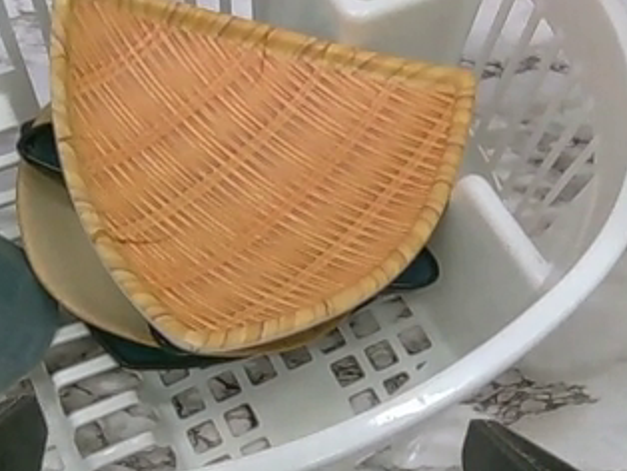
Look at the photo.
Query: Does the gap between the lens and the point at (122, 446) exceed 0.51 meters? (Y/N)
Result: N
Query: How far into the scene is the point at (56, 302), counting from the camera? Measure in m.
Result: 0.395
Query: Estimate how far from the lens the point at (250, 464) is. Measure in m.
Result: 0.247
Query: Which one is more distant from the lens: the point at (296, 58) or the point at (462, 194)?
Result: point at (296, 58)
Query: Please tell me the depth of the point at (240, 256) as seen from the camera. Measure in m.
Result: 0.386
